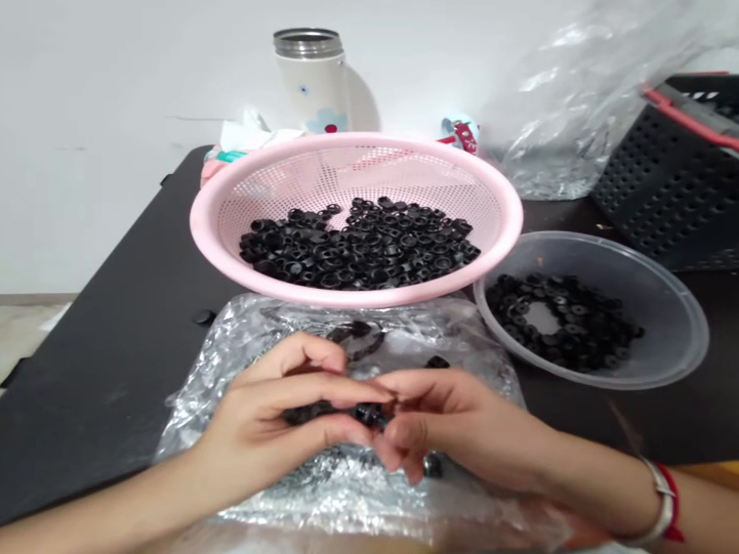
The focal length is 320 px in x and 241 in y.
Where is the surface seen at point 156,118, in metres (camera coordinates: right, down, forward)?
(-0.567, -0.571, 0.894)

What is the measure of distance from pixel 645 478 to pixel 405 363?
0.169 m

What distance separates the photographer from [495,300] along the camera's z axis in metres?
0.298

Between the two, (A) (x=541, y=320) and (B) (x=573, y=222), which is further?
(B) (x=573, y=222)

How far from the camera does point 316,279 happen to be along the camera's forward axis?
0.287m

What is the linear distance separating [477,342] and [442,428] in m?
0.129

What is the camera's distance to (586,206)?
41.4 centimetres

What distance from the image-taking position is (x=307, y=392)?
177 millimetres

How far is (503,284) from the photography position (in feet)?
1.001

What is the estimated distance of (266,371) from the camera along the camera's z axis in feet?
0.646

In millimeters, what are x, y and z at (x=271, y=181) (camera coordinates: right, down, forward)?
(-120, -160, 408)

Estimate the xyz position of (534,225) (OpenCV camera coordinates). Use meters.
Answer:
(0.216, -0.089, 0.394)

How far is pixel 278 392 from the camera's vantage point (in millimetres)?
177

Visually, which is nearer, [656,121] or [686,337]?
[686,337]

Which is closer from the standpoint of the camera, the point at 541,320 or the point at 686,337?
the point at 686,337

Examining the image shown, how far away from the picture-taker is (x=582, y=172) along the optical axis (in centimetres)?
40.9

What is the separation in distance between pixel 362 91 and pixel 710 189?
42.2 centimetres

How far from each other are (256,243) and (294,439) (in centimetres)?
22.4

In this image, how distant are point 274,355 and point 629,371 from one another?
0.847 ft

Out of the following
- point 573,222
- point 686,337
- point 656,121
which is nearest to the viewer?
point 686,337

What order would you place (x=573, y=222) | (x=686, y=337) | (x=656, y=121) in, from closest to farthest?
(x=686, y=337)
(x=656, y=121)
(x=573, y=222)

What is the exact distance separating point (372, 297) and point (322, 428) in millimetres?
98

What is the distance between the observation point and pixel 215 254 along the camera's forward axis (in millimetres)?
253
